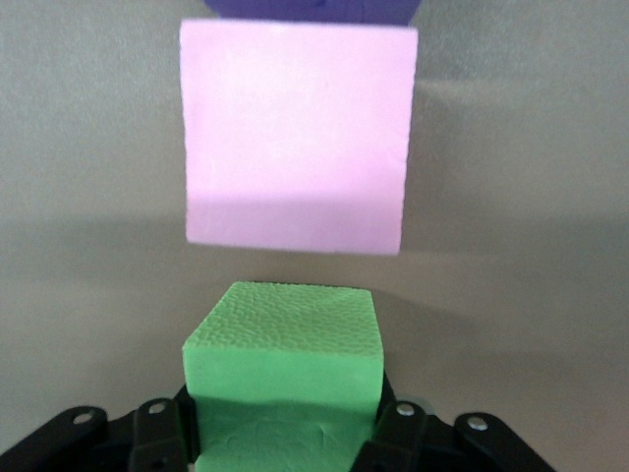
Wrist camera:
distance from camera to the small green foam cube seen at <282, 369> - 112 millimetres
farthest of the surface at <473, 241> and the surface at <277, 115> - the surface at <473, 241>
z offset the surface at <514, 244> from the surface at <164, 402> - 46 millimetres
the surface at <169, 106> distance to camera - 155 millimetres
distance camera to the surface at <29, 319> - 180 millimetres
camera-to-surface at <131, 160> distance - 161 millimetres
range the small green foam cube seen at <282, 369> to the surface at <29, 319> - 145 millimetres
